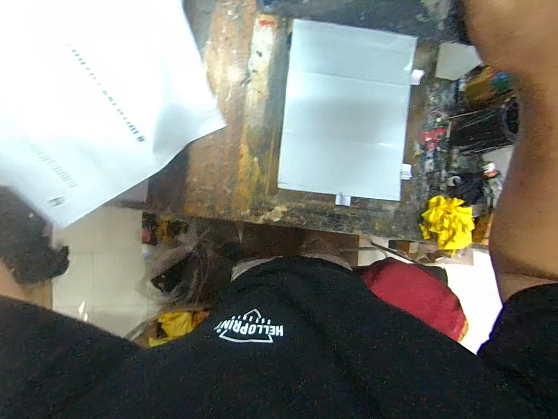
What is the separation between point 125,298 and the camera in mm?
1548

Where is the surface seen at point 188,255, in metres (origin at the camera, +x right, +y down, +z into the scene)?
(-0.493, 0.252, 1.342)

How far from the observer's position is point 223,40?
0.651 meters

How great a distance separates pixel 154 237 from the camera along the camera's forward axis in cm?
87.4

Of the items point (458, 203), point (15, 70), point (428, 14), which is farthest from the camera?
point (458, 203)

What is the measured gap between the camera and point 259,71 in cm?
65.7

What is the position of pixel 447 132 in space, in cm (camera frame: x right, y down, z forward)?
(46.0, -21.0, 67.6)

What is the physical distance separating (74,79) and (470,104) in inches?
35.19

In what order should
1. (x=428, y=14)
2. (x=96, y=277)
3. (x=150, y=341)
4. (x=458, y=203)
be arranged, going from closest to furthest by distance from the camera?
(x=428, y=14), (x=458, y=203), (x=150, y=341), (x=96, y=277)

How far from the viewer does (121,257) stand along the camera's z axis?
1.529m

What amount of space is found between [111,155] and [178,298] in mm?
1060

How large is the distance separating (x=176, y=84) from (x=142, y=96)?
77 mm

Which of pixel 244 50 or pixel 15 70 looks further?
pixel 244 50

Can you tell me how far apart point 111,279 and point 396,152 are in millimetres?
1687

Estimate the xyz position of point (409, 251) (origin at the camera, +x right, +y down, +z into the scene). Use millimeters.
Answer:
(417, 134, 789)

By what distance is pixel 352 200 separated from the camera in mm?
676

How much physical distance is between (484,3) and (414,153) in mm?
560

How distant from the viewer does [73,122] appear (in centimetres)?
46.1

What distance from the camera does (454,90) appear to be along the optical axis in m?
0.672

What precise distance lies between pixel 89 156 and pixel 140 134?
0.334ft

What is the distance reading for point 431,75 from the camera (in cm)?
66.6

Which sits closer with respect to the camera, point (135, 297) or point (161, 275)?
point (161, 275)

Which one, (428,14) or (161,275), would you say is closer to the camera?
(428,14)
